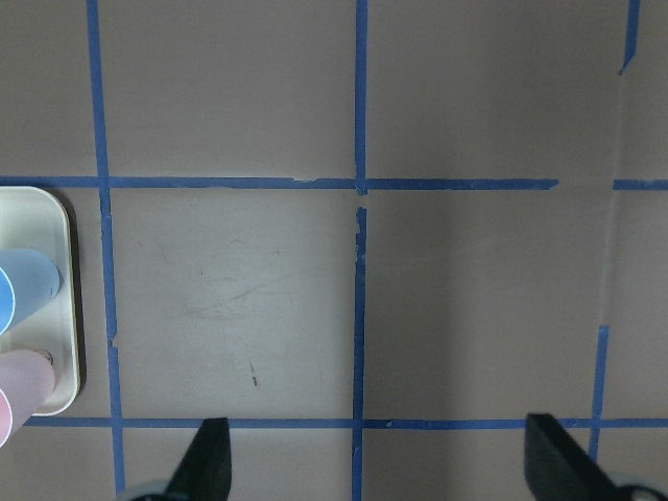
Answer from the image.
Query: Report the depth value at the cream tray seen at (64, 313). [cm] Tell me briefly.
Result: From the viewpoint of this photo, the cream tray seen at (64, 313) is 46.7 cm away.
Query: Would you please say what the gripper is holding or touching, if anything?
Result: The gripper isn't holding or touching any object.
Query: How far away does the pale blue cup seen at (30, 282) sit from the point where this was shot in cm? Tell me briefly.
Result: In camera coordinates, the pale blue cup seen at (30, 282) has a depth of 40.9 cm.
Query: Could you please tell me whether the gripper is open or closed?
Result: It is open.
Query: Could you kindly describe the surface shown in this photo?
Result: It is a flat, brownish-grey surface marked with a grid of blue tape.
